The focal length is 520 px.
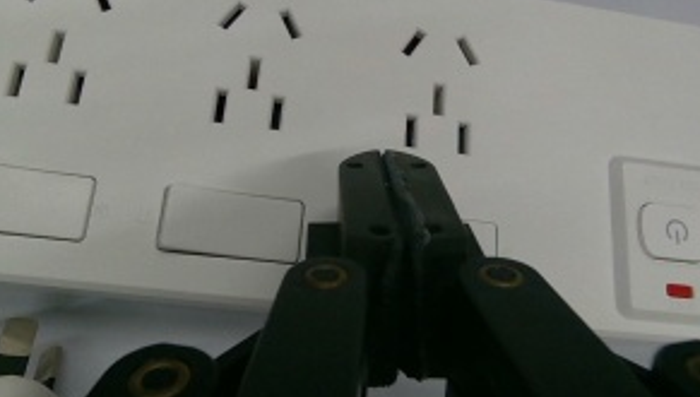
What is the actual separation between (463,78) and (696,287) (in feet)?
0.24

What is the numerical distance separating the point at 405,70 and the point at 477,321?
7.4cm

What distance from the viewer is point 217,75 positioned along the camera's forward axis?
11.9cm

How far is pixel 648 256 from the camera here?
12.1 centimetres

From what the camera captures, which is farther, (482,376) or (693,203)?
(693,203)

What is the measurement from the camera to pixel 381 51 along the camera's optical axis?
12.6 centimetres

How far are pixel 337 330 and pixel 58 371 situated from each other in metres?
0.09

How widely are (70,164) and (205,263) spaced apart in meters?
0.04

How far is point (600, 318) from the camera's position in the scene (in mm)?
117

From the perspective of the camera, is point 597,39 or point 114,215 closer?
point 114,215

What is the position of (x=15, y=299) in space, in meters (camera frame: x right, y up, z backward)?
(-0.080, -0.024, -0.123)

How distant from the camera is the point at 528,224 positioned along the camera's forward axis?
120 mm

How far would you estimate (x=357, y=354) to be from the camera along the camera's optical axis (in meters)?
0.06

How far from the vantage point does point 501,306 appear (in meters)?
0.07

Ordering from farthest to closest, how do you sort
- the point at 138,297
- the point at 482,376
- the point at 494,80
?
the point at 494,80, the point at 138,297, the point at 482,376

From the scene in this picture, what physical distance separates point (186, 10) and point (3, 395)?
0.09 meters

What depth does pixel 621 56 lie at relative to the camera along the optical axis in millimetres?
136

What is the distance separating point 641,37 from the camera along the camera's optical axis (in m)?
0.14

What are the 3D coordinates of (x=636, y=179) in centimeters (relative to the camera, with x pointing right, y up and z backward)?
(6.9, 0.5, -12.5)

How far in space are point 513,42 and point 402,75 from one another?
3.1cm

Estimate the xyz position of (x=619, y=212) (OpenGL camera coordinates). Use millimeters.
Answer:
(63, -3, -123)

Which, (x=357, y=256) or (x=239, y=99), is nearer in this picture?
(x=357, y=256)

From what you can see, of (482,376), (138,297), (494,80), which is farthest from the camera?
(494,80)
